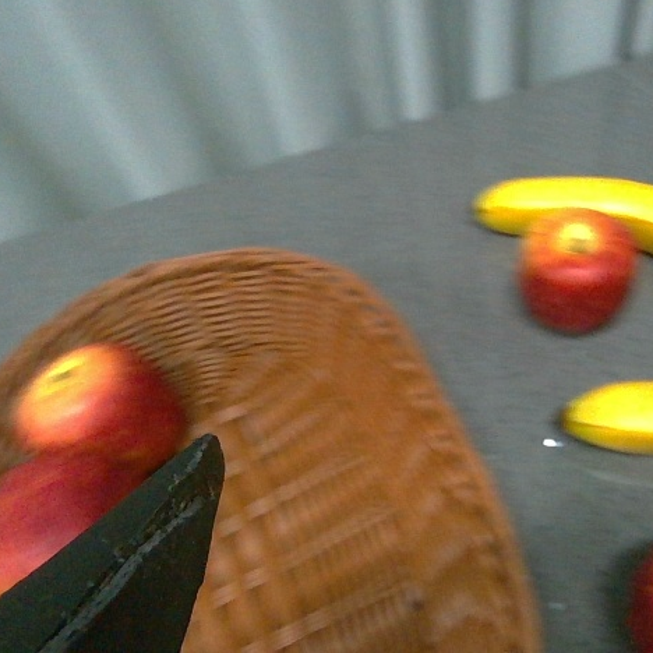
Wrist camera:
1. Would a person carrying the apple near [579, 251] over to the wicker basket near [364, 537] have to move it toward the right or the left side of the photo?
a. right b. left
b
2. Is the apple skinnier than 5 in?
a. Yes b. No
a
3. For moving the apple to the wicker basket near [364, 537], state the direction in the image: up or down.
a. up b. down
b
